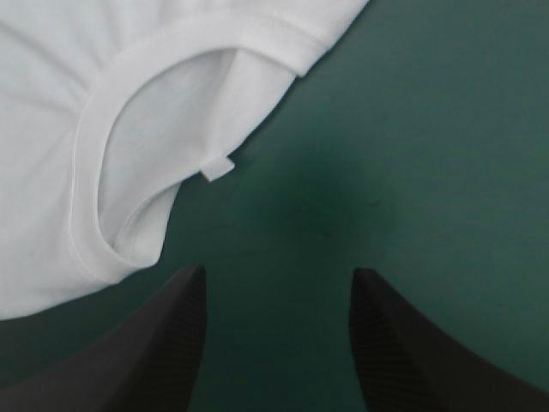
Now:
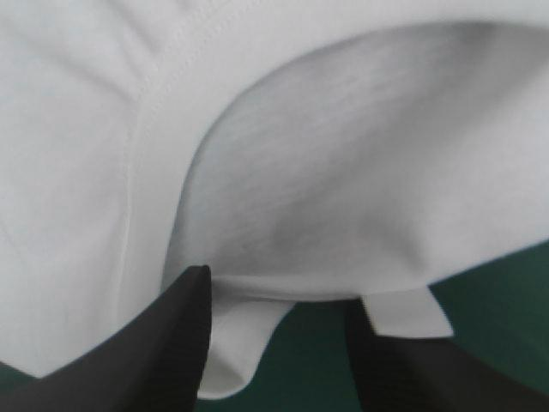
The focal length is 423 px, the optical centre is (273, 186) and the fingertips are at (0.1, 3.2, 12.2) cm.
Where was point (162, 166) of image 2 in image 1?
[91, 144]
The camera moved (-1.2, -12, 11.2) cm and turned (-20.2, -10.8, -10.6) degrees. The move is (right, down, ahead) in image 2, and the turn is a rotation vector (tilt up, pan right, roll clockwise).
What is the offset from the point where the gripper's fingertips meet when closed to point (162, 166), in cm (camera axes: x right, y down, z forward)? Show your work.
Same point in image 1: (91, 144)
Lens distortion: small
With the camera's turn undone = (91, 144) rotated by (20.2, 10.8, 10.6) degrees = (190, -40)
Parallax in y = -40 - 166 = -206 px
Pixels from centre = -40 - 186 = -226 px
Depth = (focal length · move down - pixels from centre · move ahead) / parallax = (423 · (-12) - (-226) · 11.2) / (-206) = (-5076 - (-2531.2)) / (-206) = -2544.8 / (-206) = 12.4 cm
Right of the camera = (x - centre x) · depth / focal length = (162 - 273) · 12.4 / 423 = -3.3 cm
Down from the camera = (y - centre y) · depth / focal length = (166 - 186) · 12.4 / 423 = -0.6 cm
From the fingertips = (right, down, depth) - fingertips = (-3.3, -0.6, 12.4) - (0.1, 3.2, 12.2) = (-3.4, -3.8, 0.2) cm
Would closing now pinch that exact spot? no
